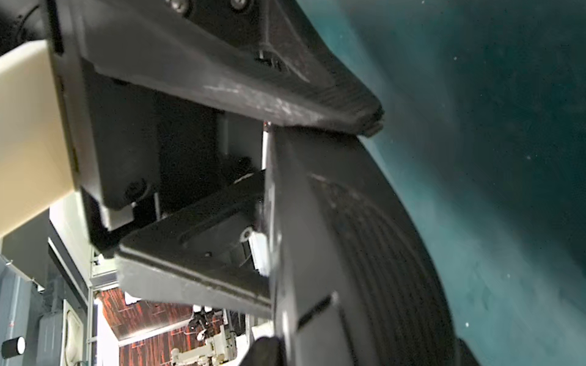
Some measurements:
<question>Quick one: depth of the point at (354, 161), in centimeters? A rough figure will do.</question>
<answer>9 cm</answer>
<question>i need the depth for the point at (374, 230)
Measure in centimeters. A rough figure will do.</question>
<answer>8 cm</answer>
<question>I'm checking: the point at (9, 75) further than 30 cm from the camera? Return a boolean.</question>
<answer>false</answer>
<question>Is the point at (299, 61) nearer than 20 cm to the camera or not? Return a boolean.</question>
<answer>true</answer>
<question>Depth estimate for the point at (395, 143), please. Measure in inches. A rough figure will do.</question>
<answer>7 in</answer>
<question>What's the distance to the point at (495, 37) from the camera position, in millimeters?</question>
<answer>108 mm</answer>
